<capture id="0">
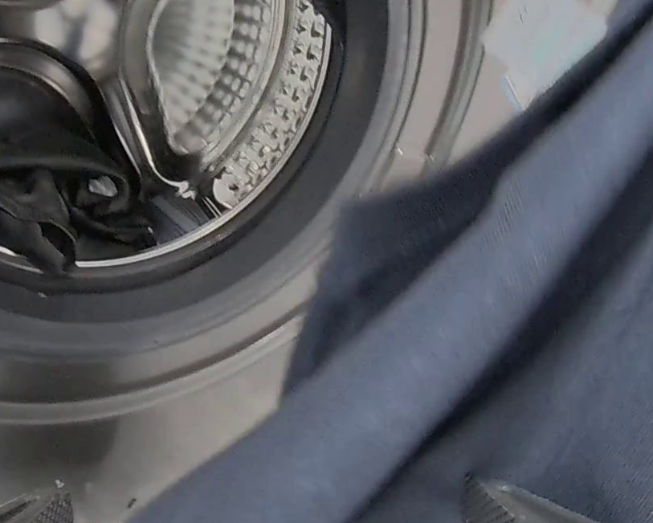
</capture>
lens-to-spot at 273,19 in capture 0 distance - 474 mm
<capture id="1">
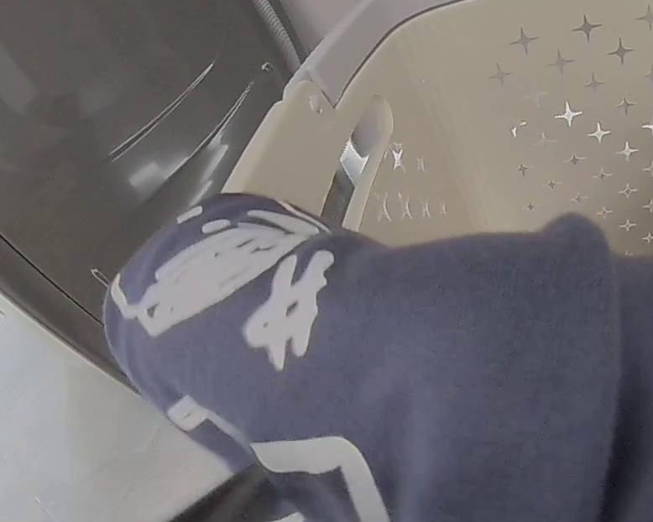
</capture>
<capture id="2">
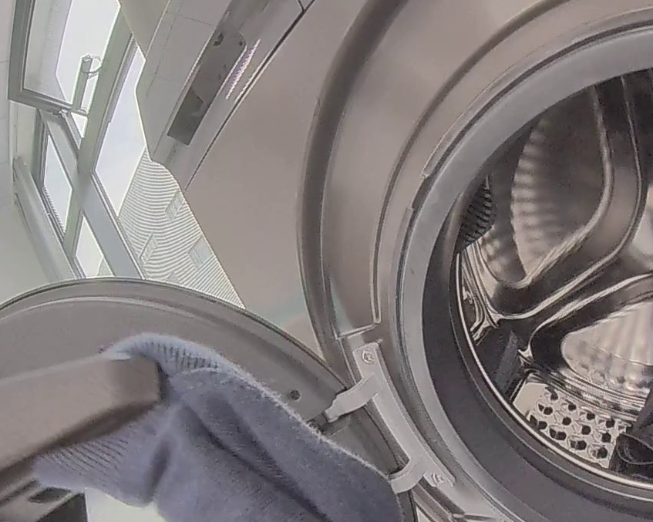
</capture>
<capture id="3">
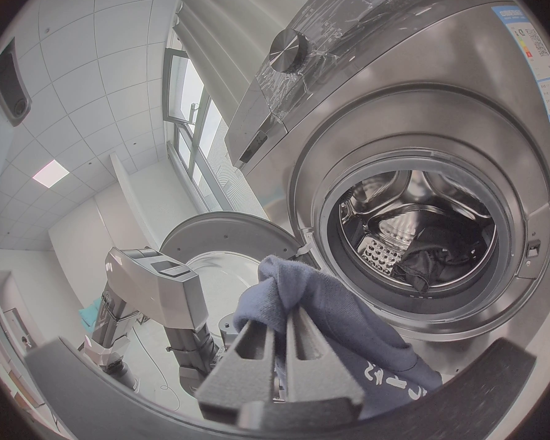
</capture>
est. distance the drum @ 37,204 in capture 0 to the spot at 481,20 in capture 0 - 341 mm
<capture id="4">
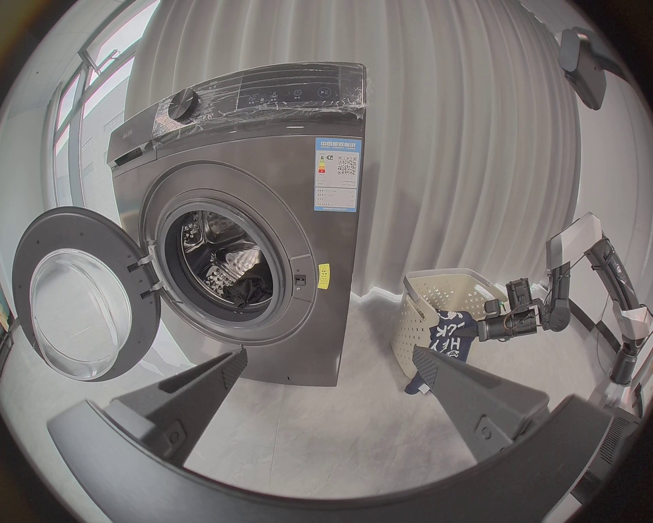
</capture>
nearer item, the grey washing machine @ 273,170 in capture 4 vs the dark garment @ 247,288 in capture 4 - The grey washing machine
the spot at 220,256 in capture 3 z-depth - 334 mm
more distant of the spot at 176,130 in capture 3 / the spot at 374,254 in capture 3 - The spot at 176,130 in capture 3
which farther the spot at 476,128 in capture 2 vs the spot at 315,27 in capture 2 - The spot at 315,27 in capture 2
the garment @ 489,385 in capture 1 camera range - 53 mm
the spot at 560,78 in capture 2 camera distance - 136 mm
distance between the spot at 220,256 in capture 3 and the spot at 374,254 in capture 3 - 488 mm
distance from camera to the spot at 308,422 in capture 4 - 433 mm
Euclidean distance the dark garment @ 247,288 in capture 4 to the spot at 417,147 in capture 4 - 912 mm
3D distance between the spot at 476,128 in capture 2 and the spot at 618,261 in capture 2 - 332 mm
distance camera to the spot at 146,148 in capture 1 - 358 mm
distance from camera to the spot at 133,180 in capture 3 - 3020 mm
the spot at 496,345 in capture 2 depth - 465 mm
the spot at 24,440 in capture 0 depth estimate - 231 mm
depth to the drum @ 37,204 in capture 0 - 253 mm
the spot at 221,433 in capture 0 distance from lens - 381 mm
